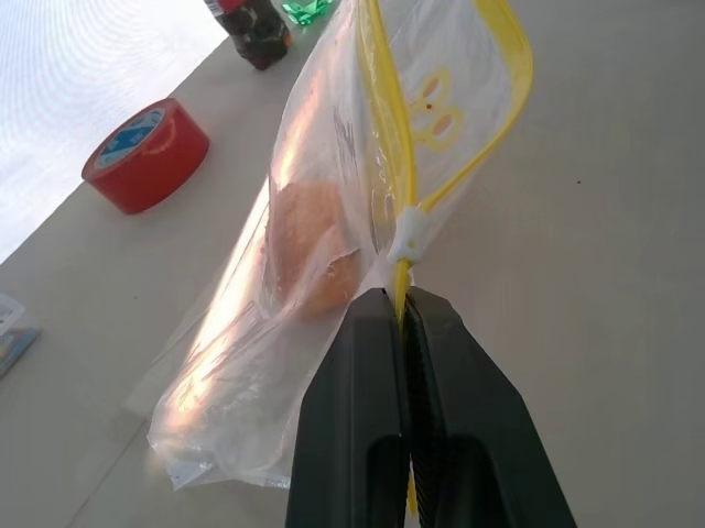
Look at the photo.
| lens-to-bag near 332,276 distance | 19.4 centimeters |
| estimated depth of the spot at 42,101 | 63.1 centimeters |
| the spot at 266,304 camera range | 21.8 centimeters |
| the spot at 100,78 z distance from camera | 67.5 centimeters |
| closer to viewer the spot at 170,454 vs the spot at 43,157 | the spot at 170,454 |
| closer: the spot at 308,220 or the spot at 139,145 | the spot at 308,220 |
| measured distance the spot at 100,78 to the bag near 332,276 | 68.8 centimeters |
